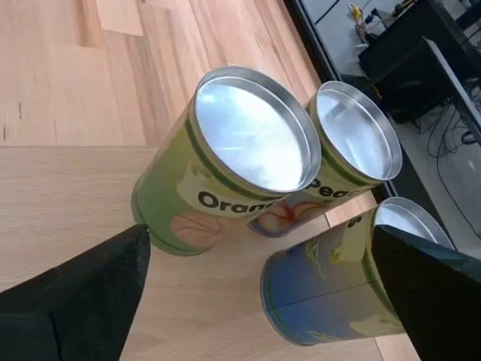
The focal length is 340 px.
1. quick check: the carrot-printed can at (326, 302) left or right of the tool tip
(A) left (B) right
B
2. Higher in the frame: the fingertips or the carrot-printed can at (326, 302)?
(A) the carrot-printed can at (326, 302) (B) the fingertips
B
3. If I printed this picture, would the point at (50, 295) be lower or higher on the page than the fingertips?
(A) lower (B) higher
A
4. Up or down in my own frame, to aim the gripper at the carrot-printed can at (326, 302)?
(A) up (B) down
B
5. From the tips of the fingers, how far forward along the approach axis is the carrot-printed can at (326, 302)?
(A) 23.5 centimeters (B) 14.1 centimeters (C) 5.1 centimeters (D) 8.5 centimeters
C
